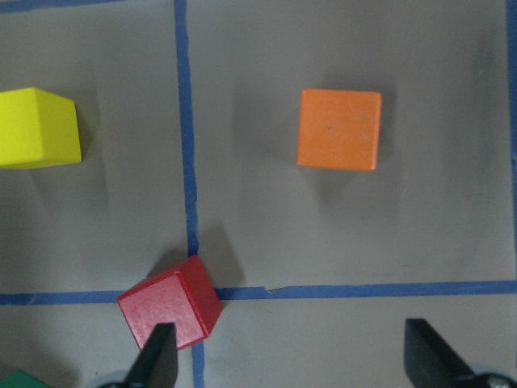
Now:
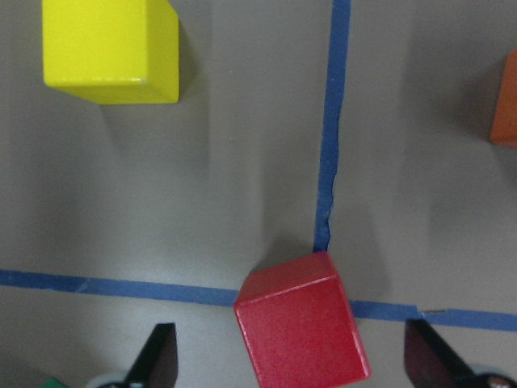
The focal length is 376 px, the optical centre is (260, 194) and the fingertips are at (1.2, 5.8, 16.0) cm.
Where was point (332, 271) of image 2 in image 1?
[188, 267]
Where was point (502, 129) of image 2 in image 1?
[303, 157]
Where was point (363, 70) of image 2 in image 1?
[205, 125]
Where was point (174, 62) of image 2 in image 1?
[74, 135]
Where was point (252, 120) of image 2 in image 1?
[134, 168]
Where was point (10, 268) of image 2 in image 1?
out of view
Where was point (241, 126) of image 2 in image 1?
[127, 173]
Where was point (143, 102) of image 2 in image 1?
[56, 164]
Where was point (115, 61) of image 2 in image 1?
[22, 147]
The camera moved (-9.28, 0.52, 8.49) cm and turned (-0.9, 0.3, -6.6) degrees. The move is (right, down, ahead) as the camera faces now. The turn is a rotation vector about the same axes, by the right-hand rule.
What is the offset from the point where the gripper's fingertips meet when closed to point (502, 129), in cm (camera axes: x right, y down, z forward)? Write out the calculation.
Same point in image 1: (303, 157)
Lens distortion: small
Corrected for the turn = (303, 157) rotated by (0.9, -0.3, 6.6) degrees = (305, 156)
Disparity in x = 305 - 502 = -197 px
Pixels from centre = 305 - 260 = 45 px
Depth = (focal length * move right - pixels from centre * move ahead) / disparity = (376 * (-9.28) - 45 * 8.49) / (-197) = (-3489.28 - 382.05) / (-197) = -3871.33 / (-197) = 19.7 cm
Right of the camera = (x - centre x) * depth / focal length = (502 - 260) * 19.7 / 376 = 12.7 cm
Down from the camera = (y - centre y) * depth / focal length = (129 - 194) * 19.7 / 376 = -3.4 cm
Offset = (right, down, depth) - fingertips = (12.7, -3.4, 19.7) - (1.2, 5.8, 16.0) = (11.5, -9.2, 3.7) cm
If I closed now, would that point be between the fingertips? no
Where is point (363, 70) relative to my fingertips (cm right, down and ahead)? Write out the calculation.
Same point in image 1: (205, 125)
Lens distortion: small
Corrected for the turn = (205, 125) rotated by (0.9, -0.3, 6.6) degrees = (211, 113)
Disparity in x = 211 - 363 = -152 px
Pixels from centre = 211 - 260 = -49 px
Depth = (focal length * move right - pixels from centre * move ahead) / disparity = (376 * (-9.28) - (-49) * 8.49) / (-152) = (-3489.28 - (-416.01)) / (-152) = -3073.27 / (-152) = 20.2 cm
Right of the camera = (x - centre x) * depth / focal length = (363 - 260) * 20.2 / 376 = 5.5 cm
Down from the camera = (y - centre y) * depth / focal length = (70 - 194) * 20.2 / 376 = -6.7 cm
Offset = (right, down, depth) - fingertips = (5.5, -6.7, 20.2) - (1.2, 5.8, 16.0) = (4.3, -12.5, 4.2) cm
If I closed now, would that point be between the fingertips? no
